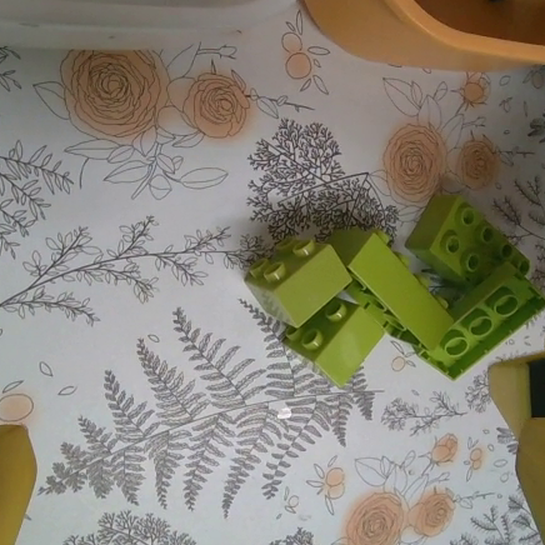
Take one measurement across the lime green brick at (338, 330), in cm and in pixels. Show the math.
Physical size: about 3.0 cm
Edges: (314, 362), (358, 306)
Apparent size = sqrt((358 - 314)^2 + (362 - 306)^2) = 71 px
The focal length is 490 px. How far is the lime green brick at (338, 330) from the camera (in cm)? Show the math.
Depth = focal length * physical size / apparent size = 490 * 3.0 / 71 = 20.7 cm
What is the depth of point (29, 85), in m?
0.18
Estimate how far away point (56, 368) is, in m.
0.19
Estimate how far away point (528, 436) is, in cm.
9.0
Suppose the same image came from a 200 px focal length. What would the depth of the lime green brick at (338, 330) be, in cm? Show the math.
Depth = focal length * physical size / apparent size = 200 * 3.0 / 71 = 8.5 cm
